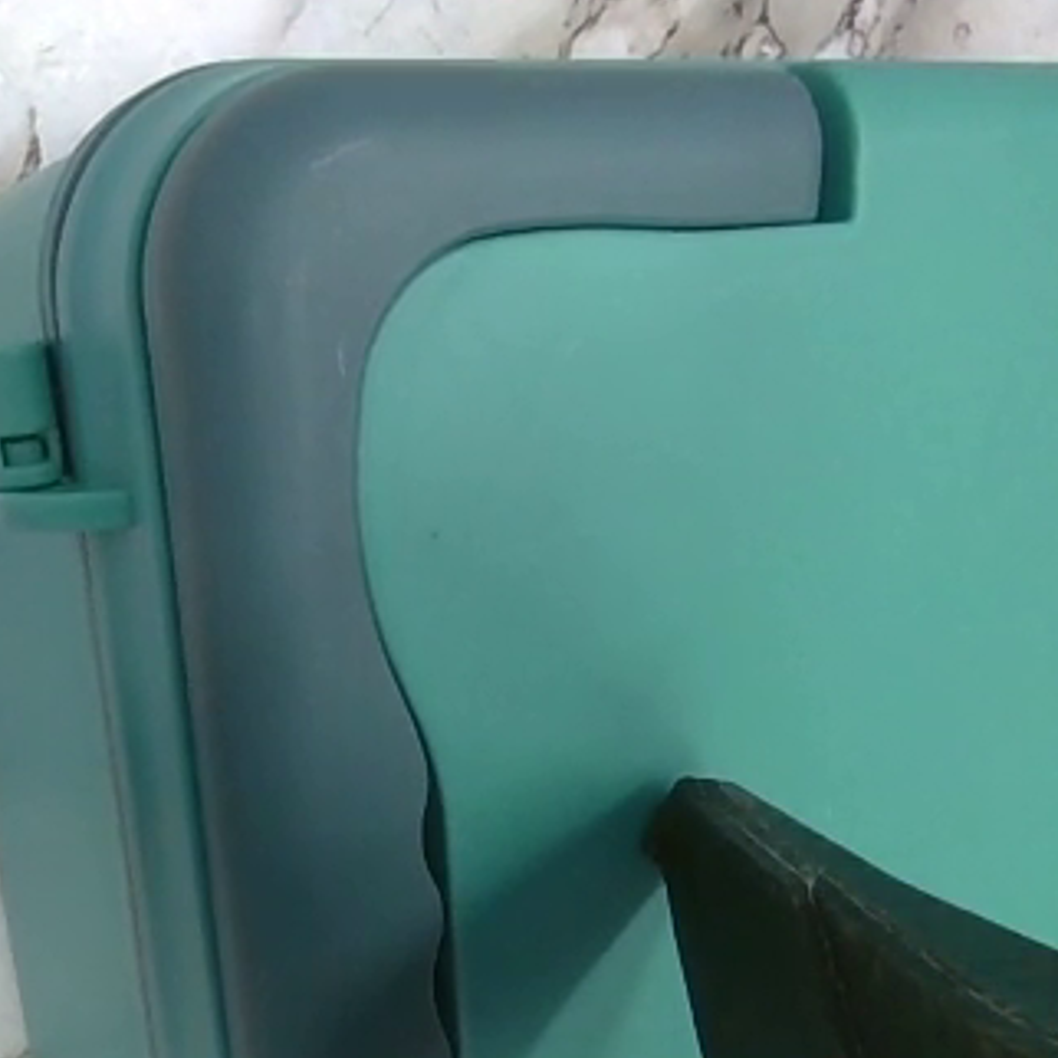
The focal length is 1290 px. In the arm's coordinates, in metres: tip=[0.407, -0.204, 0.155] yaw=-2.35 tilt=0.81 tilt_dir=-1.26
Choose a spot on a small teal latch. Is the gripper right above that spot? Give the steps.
Small teal latch: at (14, 372)
Where the gripper would land: (288, 811)
Offset right in the image ≈ -0.032 m
Offset up in the image ≈ 0.049 m
Image right, in the arm's axes = (cos(yaw), sin(yaw)) = (cos(-2.35), sin(-2.35)) = (-0.703, -0.711)
Image up, in the arm's axes = (-sin(yaw), cos(yaw)) = (0.711, -0.703)
Move = offset right × image right + offset up × image up = -0.032 × (-0.703, -0.711) + 0.049 × (0.711, -0.703) = (0.057, -0.012) m
Goal = tip + move = (0.407, -0.204) + (0.057, -0.012) = (0.464, -0.216) m
Distance to move = √(0.057² + (-0.012)²) = 0.058 m
Lined up (within 0.02 m)? 0.058 ≥ 0.02, so no
